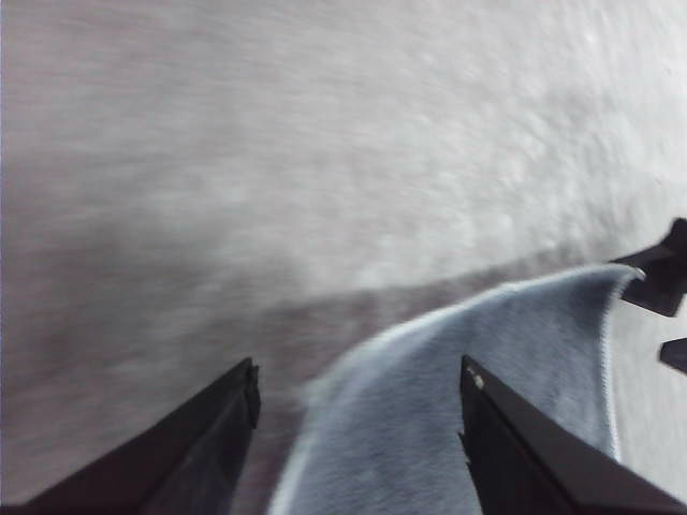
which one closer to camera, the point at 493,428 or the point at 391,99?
Going with the point at 493,428.
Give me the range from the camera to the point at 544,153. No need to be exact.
Roughly 289 mm from the viewpoint.
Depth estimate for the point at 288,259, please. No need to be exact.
159 mm from the camera.
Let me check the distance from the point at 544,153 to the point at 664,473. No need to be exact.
Estimated: 271 mm.
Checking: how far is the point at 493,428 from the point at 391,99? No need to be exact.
144 mm or so.
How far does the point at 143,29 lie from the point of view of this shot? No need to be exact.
135 mm.
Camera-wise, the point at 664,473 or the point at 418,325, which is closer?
That's the point at 418,325.
